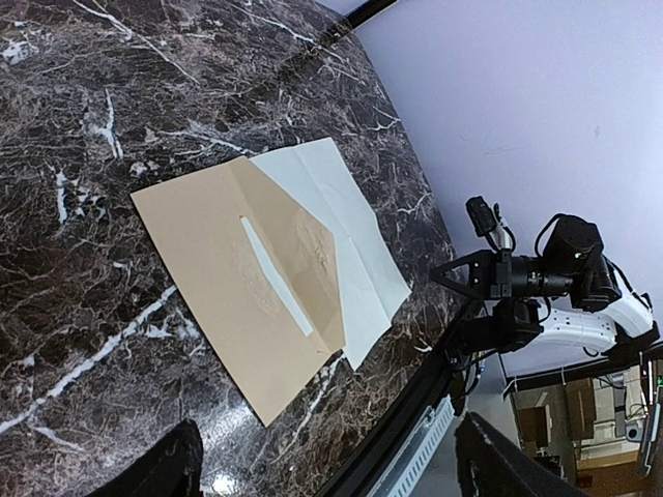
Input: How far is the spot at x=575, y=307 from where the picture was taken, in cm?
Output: Depth: 40.4 cm.
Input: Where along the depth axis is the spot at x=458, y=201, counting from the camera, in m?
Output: 0.774 m, roughly.
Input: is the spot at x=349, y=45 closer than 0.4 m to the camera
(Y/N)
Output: N
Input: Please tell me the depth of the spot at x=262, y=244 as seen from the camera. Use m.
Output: Roughly 0.328 m from the viewpoint.
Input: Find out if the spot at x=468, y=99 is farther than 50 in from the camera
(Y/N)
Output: N
